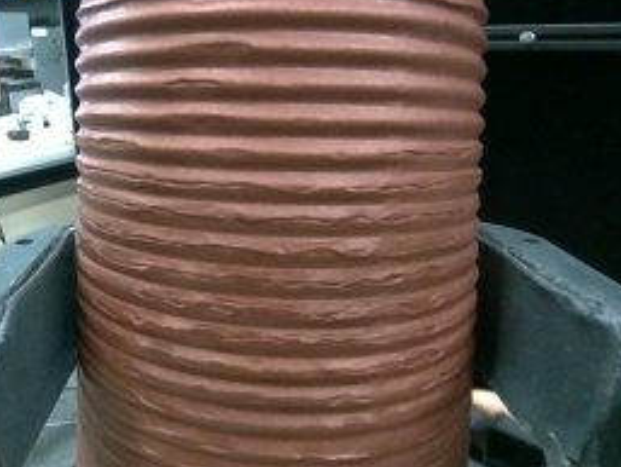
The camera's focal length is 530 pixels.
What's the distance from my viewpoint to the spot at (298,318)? 2.6in
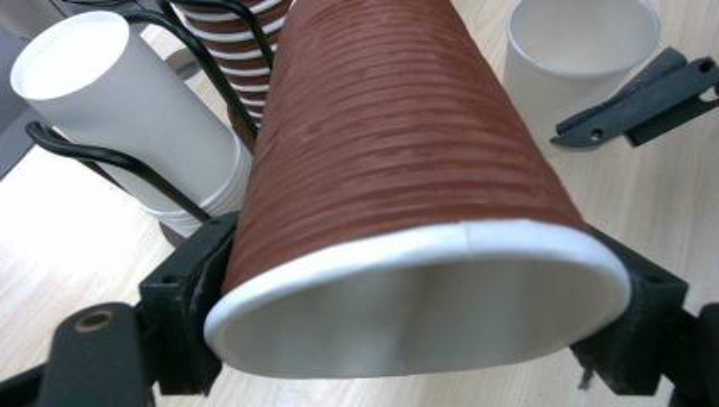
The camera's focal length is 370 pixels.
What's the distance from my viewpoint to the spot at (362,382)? 8.6in
